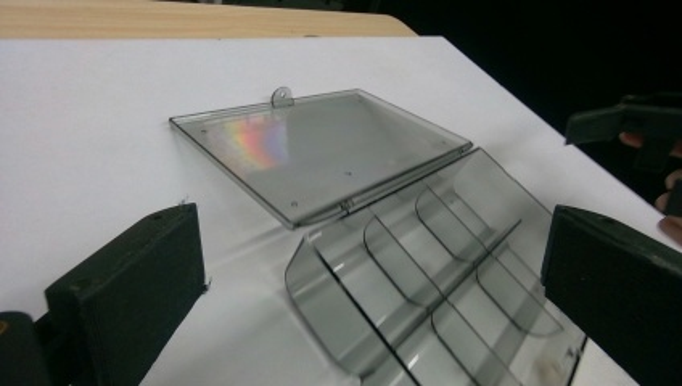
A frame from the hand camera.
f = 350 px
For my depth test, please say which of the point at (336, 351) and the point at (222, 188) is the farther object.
The point at (222, 188)
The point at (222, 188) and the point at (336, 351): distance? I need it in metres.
Approximately 0.111 metres
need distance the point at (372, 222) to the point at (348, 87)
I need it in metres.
Approximately 0.163 metres
